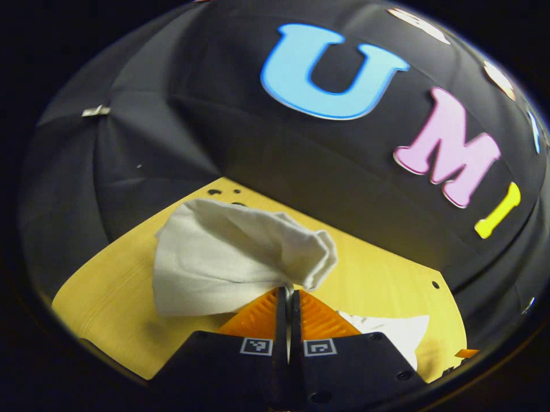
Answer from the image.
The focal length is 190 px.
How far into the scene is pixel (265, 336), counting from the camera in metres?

0.067 metres.

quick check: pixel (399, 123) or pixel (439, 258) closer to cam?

Pixel (399, 123).

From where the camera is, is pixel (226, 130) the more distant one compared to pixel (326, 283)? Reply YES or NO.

YES.

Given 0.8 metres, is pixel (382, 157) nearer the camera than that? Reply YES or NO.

YES.

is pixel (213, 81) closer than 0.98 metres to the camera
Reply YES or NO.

YES.

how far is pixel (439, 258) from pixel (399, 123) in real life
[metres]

0.631 metres.

